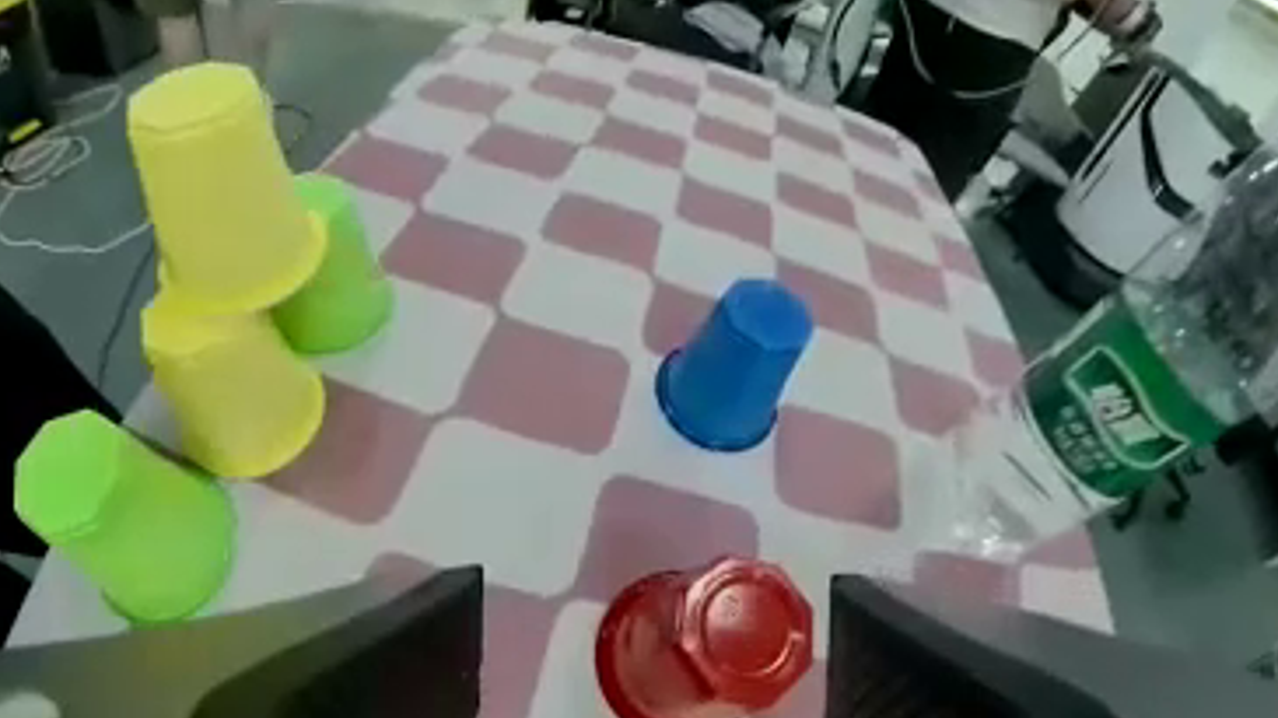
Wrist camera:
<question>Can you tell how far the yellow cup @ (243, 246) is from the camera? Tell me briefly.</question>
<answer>The range from the camera to the yellow cup @ (243, 246) is 16.2 centimeters.</answer>
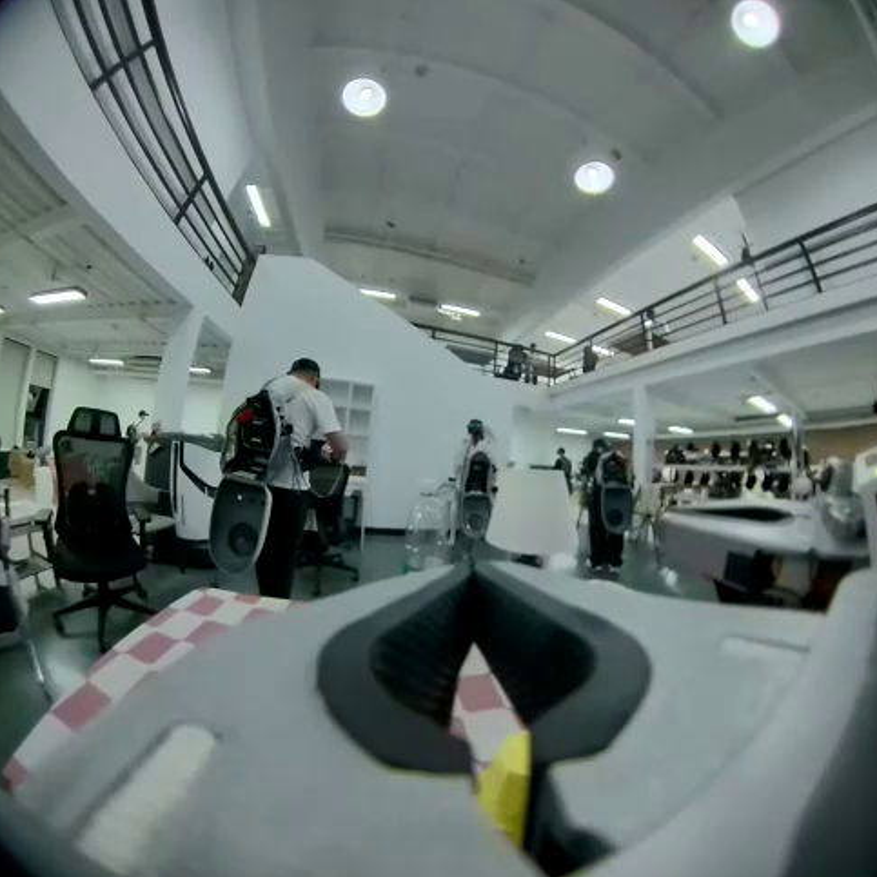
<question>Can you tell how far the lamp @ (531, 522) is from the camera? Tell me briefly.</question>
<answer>The range from the camera to the lamp @ (531, 522) is 51.9 centimeters.</answer>
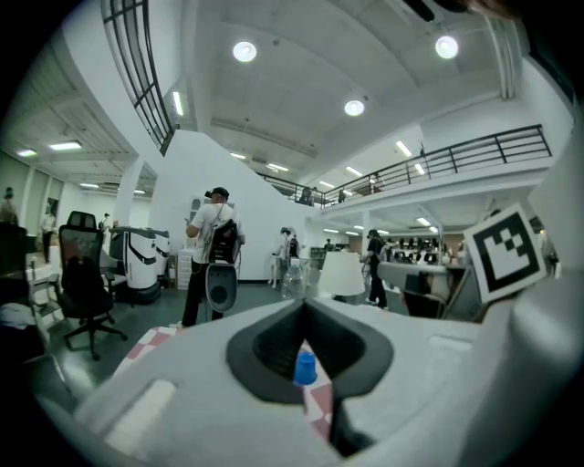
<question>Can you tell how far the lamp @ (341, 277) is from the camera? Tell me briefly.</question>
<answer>The range from the camera to the lamp @ (341, 277) is 51.3 centimeters.</answer>
